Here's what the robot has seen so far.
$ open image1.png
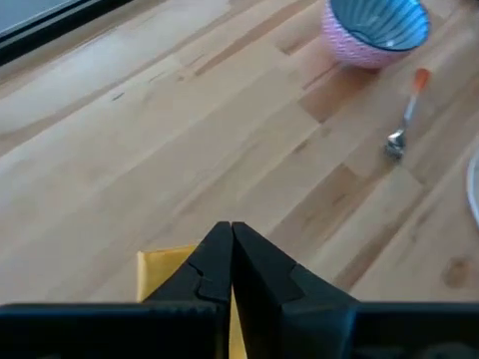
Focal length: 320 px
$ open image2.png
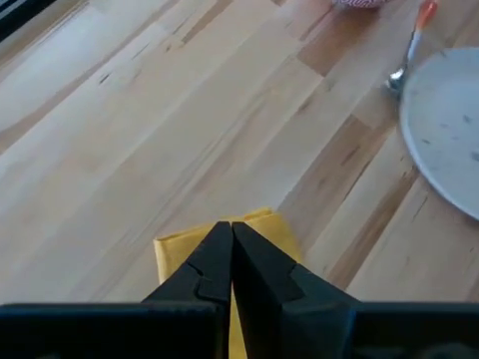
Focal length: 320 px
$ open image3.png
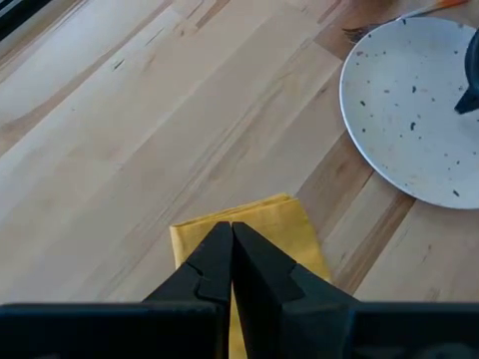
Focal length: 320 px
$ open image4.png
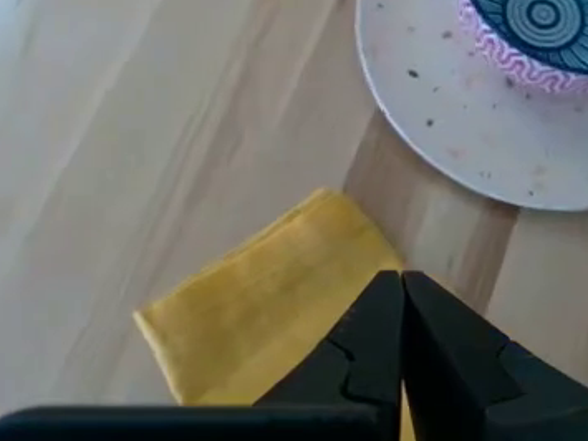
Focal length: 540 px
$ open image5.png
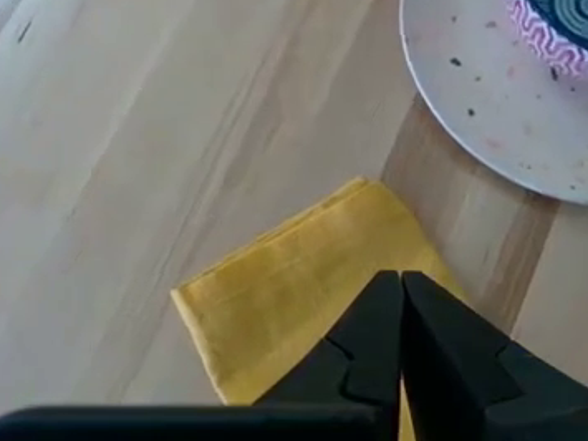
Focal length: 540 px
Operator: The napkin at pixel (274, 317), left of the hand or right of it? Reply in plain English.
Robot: Aligning the TCP with the napkin at pixel (274, 317) requires a shift to the left.
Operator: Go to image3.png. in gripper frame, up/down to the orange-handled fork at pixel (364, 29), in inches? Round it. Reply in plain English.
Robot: Looking through the wrist camera, the vertical separation between the gripper's forward line and the orange-handled fork at pixel (364, 29) is 4 inches up.
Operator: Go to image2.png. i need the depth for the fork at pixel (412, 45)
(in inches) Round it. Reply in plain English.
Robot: The fork at pixel (412, 45) has a depth from the camera of 14 inches.
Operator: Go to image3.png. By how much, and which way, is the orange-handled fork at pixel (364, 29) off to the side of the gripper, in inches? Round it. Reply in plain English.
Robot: The lateral shift required before the jaws line up with the orange-handled fork at pixel (364, 29) is 6 inches right.
